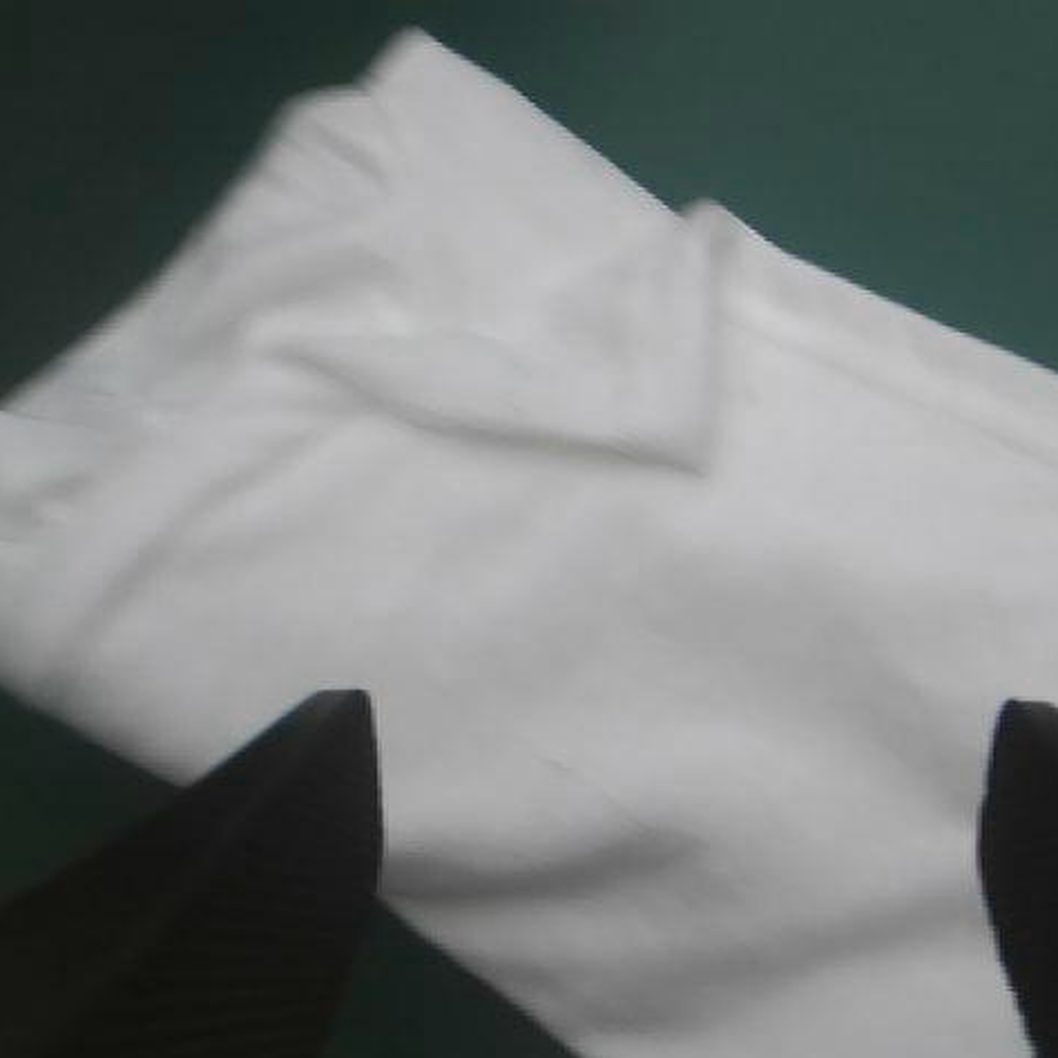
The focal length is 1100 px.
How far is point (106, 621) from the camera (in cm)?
25.6
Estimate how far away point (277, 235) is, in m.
0.300
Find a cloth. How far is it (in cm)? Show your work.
Location: (686, 545)
Edge pixels: (428, 934), (773, 245)
Span in the image = √((773 − 428)² + (934 − 245)²) = 771 px
True span ≈ 18.6 cm
Distance from the camera = focal length × true span ÷ span in the image = 1100 × 18.6 ÷ 771 = 26.5 cm
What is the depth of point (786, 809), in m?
0.243
